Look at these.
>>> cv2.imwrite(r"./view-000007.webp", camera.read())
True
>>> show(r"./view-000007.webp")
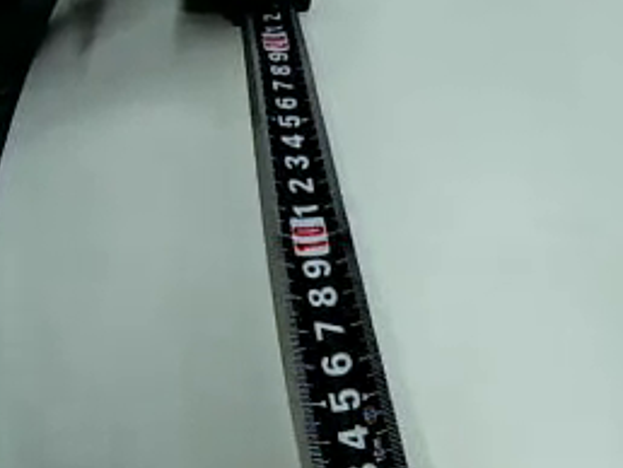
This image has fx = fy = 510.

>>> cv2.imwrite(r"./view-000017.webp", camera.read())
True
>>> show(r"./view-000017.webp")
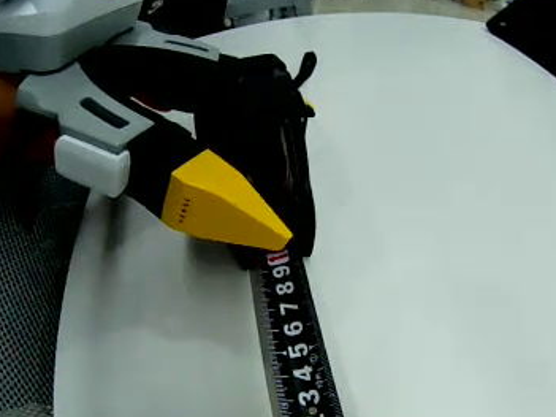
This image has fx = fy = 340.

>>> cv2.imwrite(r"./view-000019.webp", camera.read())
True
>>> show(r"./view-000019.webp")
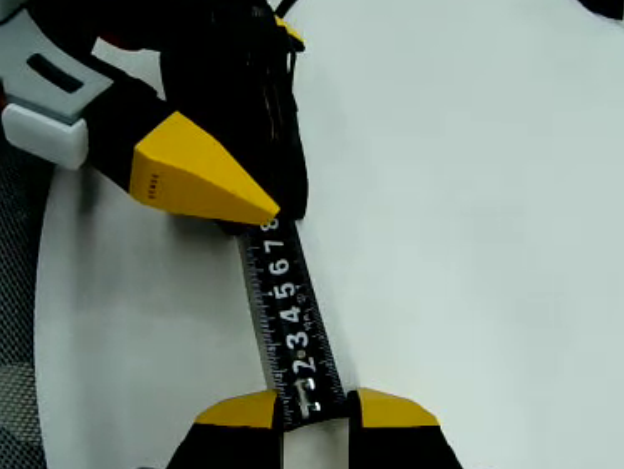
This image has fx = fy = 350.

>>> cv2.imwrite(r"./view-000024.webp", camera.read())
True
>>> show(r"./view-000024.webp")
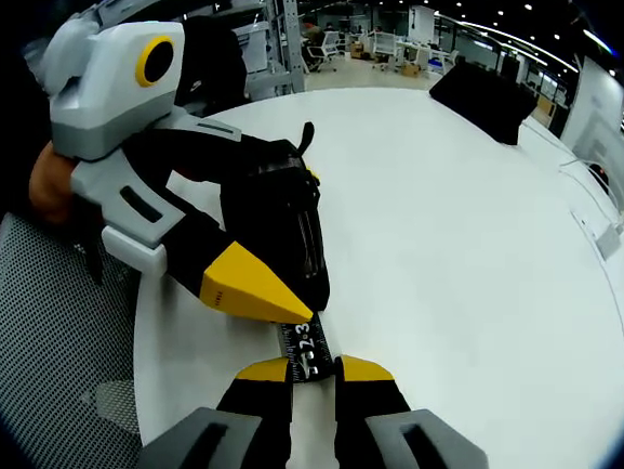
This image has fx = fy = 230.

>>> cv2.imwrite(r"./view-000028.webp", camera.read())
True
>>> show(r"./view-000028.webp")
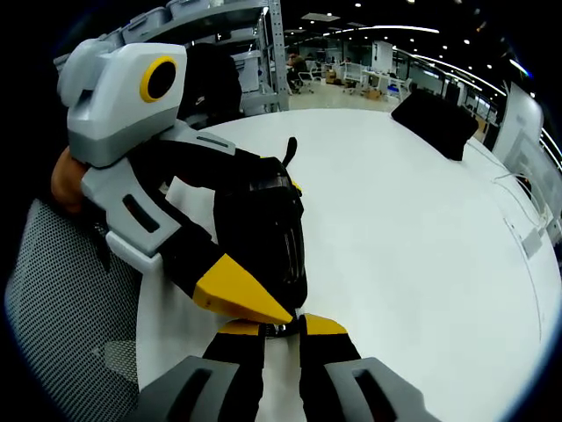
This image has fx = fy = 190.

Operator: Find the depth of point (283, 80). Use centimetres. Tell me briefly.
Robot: About 67.1 cm.
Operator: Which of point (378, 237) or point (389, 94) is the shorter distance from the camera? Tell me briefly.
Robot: Going with point (378, 237).
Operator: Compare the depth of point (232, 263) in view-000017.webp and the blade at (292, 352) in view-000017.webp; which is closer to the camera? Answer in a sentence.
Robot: Pretty sure it's the blade at (292, 352) in view-000017.webp.
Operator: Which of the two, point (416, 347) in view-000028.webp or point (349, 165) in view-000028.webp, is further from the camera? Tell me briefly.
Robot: Point (349, 165) in view-000028.webp, I'd say.
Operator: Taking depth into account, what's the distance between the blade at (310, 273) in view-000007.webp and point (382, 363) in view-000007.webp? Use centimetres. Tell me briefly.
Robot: About 3.2 cm.
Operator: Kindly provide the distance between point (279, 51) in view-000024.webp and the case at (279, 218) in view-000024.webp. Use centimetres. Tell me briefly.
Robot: Close to 135.5 cm.
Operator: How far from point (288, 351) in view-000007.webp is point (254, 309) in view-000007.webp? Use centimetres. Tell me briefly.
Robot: Best guess: 1.9 cm.
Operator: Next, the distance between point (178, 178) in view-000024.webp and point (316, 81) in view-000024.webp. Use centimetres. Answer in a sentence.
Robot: They're about 317.4 cm apart.
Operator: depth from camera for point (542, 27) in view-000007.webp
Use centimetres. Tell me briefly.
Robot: 19.9 cm, roughly.
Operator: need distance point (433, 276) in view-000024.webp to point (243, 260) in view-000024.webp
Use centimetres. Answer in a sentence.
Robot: The distance is about 13.3 cm.
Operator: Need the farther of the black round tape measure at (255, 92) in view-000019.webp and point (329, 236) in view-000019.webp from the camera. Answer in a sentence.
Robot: Point (329, 236) in view-000019.webp sits farther back.
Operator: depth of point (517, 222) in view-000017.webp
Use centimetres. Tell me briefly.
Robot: Depth: 16.7 cm.
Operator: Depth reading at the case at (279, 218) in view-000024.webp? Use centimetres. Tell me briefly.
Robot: 10.7 cm from the camera.
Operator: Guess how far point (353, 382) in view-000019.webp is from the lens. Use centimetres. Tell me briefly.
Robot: About 13.0 cm from the camera.
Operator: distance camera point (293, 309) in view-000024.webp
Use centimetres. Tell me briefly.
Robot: 9.2 cm from the camera.
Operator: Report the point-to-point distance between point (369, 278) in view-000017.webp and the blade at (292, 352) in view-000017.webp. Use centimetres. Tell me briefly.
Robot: ~6.0 cm
